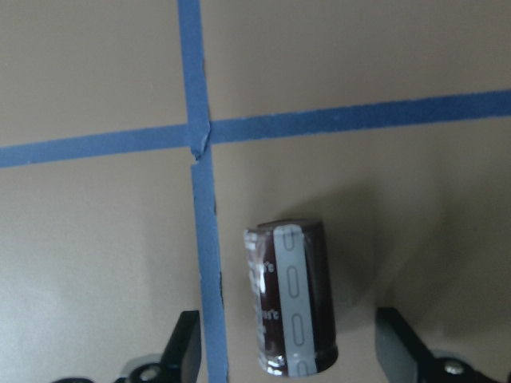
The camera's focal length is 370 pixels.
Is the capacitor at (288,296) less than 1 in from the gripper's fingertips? no
